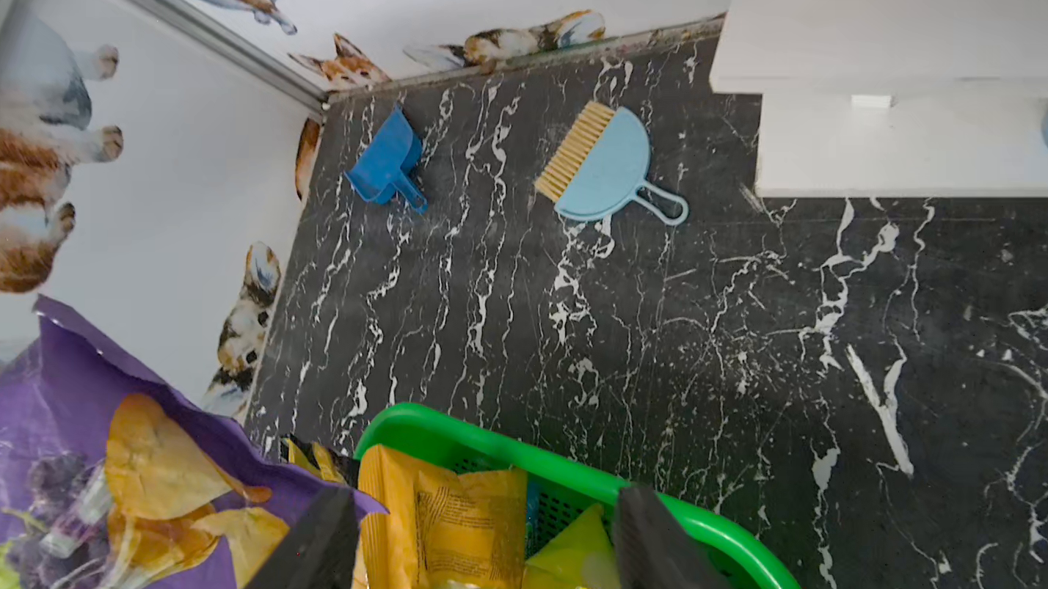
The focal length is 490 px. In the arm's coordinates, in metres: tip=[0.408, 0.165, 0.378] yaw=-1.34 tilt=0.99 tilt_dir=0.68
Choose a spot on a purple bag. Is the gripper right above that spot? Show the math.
Purple bag: at (20, 542)
Going straight down, the gripper lands at: (755, 465)
Gap right in the picture ≈ -0.180 m
Gap up in the picture ≈ -0.019 m
Picture right, in the arm's axes = (cos(yaw), sin(yaw)) = (cos(-1.34), sin(-1.34)) = (0.229, -0.973)
Picture up, in the arm's axes = (-sin(yaw), cos(yaw)) = (0.973, 0.229)
Move = gap right × picture right + gap up × picture up = -0.180 × (0.229, -0.973) + (-0.019) × (0.973, 0.229) = (-0.060, 0.171) m
New position = tip + move = (0.408, 0.165) + (-0.060, 0.171) = (0.348, 0.336) m
Distance to move = √((-0.060)² + 0.171²) = 0.181 m
Lined up (within 0.02 m)? 0.181 ≥ 0.02, so no
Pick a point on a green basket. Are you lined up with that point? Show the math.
Green basket: at (412, 429)
Going straight down, the gripper lands at: (755, 465)
Gap right in the picture ≈ -0.290 m
Gap up in the picture ≈ 0.025 m
Picture right, in the arm's axes = (cos(yaw), sin(yaw)) = (cos(-1.34), sin(-1.34)) = (0.229, -0.973)
Picture up, in the arm's axes = (-sin(yaw), cos(yaw)) = (0.973, 0.229)
Move = gap right × picture right + gap up × picture up = -0.290 × (0.229, -0.973) + 0.025 × (0.973, 0.229) = (-0.042, 0.288) m
New position = tip + move = (0.408, 0.165) + (-0.042, 0.288) = (0.366, 0.453) m
Distance to move = √((-0.042)² + 0.288²) = 0.291 m
Lined up (within 0.02 m)? 0.291 ≥ 0.02, so no
